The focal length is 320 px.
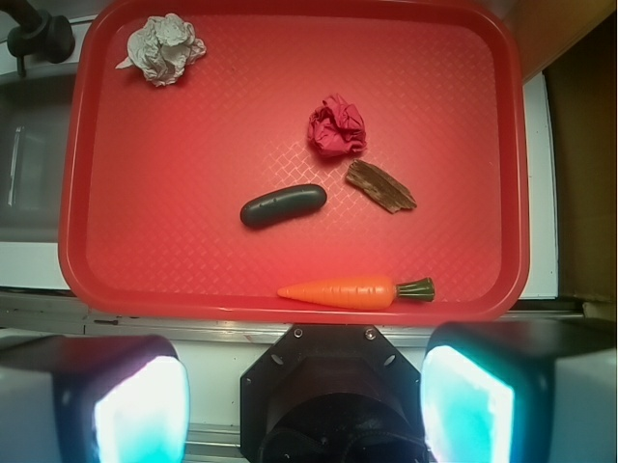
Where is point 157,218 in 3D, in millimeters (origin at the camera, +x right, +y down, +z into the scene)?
(-130, -17, 302)

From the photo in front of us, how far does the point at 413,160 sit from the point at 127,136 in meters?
0.28

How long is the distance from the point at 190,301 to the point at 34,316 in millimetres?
183

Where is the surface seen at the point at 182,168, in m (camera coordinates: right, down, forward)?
(-0.108, -0.066, 0.306)

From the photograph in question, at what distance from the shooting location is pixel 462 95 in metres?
0.31

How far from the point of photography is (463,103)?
1.018 ft

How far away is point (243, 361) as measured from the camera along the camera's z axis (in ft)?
0.98

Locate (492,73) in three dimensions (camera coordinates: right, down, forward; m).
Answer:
(0.206, -0.168, 0.312)

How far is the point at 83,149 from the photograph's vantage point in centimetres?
29.9

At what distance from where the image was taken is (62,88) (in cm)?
32.7

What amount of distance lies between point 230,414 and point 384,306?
0.18m

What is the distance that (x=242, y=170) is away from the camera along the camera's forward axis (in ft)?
1.00

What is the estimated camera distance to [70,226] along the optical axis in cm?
28.9

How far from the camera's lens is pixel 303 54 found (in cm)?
31.3

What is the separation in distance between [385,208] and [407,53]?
16.3 centimetres

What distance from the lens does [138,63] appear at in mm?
300

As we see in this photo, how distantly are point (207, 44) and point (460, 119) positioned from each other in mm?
266

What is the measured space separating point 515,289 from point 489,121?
0.551ft
